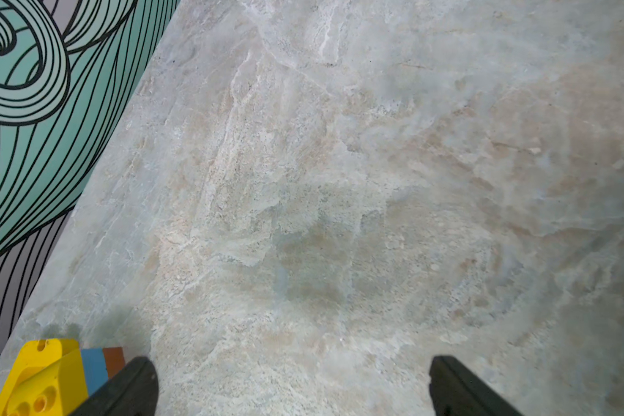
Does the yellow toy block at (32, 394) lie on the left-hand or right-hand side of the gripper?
Left
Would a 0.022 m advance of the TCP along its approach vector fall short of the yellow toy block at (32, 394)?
Yep
